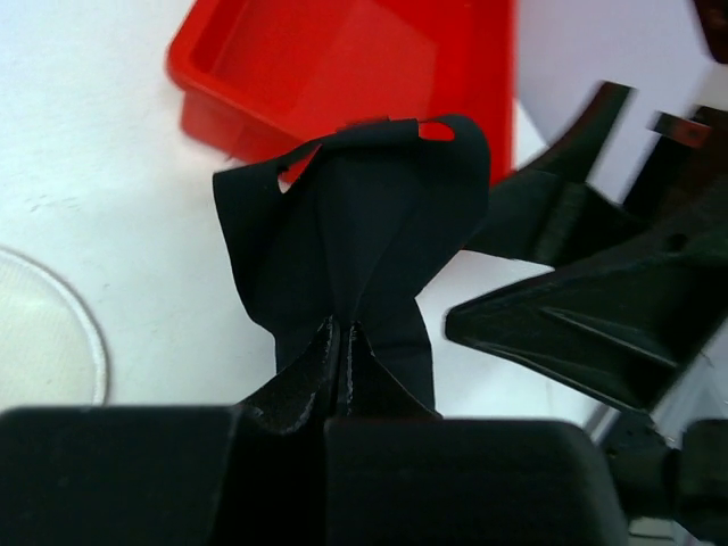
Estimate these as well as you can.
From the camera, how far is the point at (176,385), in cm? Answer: ~28.8 centimetres
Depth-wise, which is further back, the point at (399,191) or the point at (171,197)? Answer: The point at (171,197)
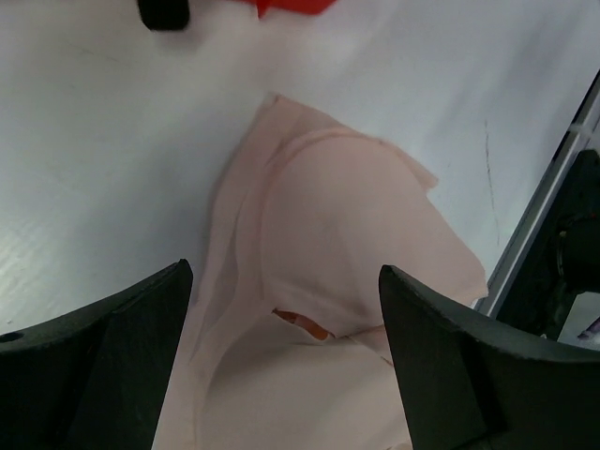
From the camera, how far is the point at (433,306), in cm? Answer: ~9.8 centimetres
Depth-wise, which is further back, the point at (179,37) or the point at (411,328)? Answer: The point at (179,37)
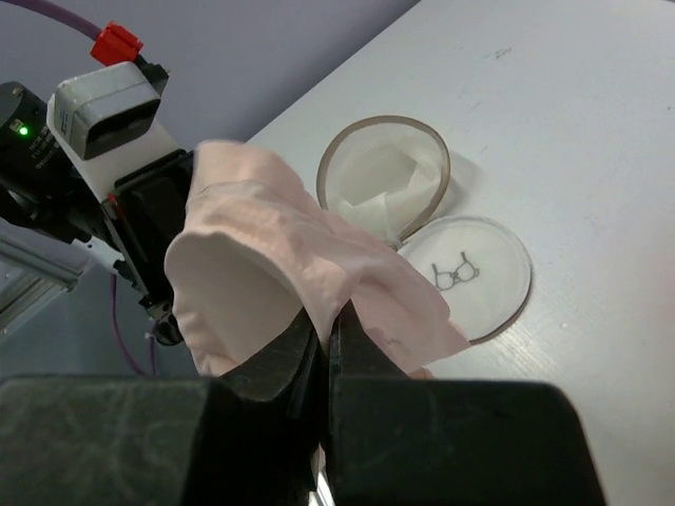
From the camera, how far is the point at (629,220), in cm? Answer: ~43.7 centimetres
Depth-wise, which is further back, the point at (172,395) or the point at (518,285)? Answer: The point at (518,285)
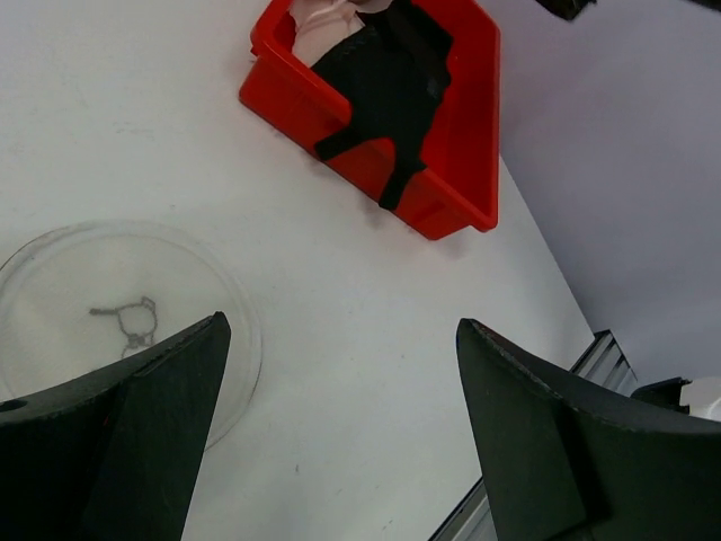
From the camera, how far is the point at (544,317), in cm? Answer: ~60.9 centimetres
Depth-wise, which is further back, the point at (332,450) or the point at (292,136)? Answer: The point at (292,136)
